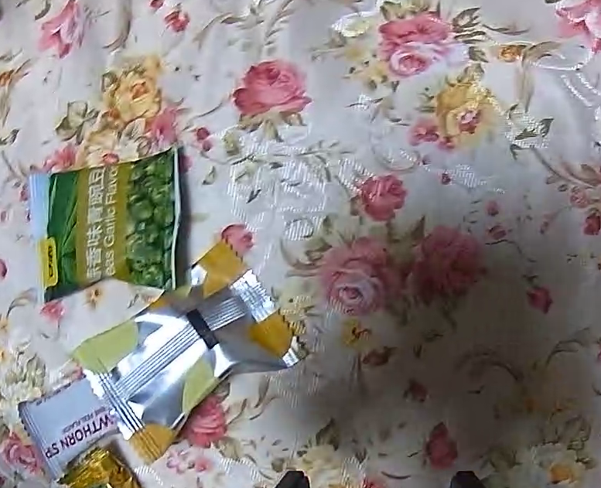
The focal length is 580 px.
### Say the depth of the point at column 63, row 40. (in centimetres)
22.8 centimeters.

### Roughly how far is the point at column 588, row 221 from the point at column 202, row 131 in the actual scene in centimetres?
14.0 centimeters.

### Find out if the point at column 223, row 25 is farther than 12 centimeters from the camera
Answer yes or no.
Yes.

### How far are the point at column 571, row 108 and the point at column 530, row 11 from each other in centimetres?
4.1 centimeters.

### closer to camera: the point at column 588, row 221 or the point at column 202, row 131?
The point at column 588, row 221.

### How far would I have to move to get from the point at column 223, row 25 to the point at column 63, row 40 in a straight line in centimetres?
7.8 centimeters.

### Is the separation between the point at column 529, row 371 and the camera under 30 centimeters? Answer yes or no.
Yes.

